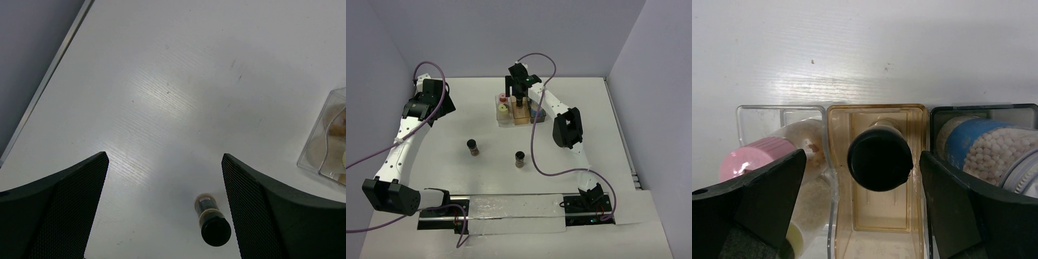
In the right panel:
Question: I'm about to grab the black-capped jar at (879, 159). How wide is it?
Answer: Approximately 0.040 m

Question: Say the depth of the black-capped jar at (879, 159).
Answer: Approximately 0.129 m

